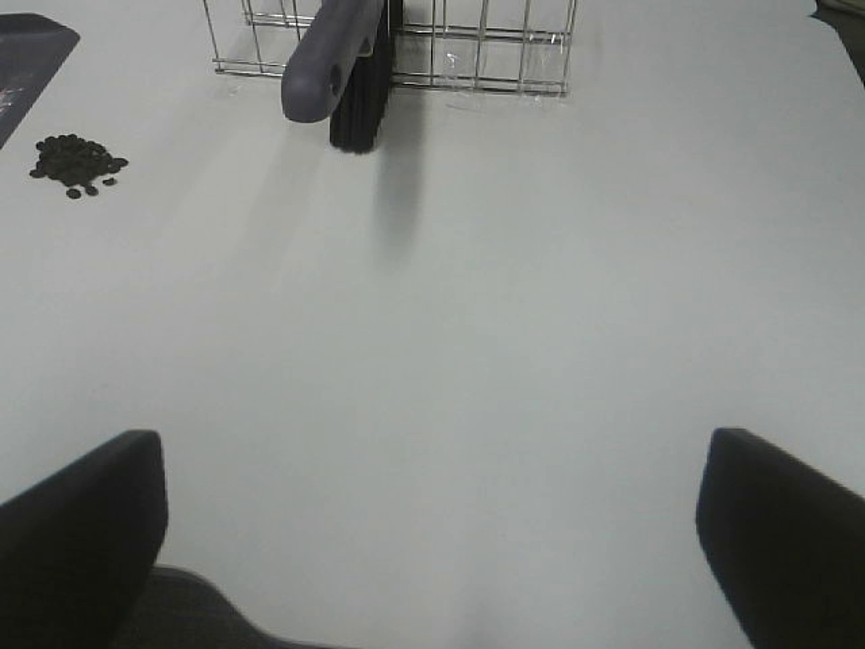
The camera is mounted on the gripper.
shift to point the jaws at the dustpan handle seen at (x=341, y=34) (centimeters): 4.5 to the left; 7.6 up
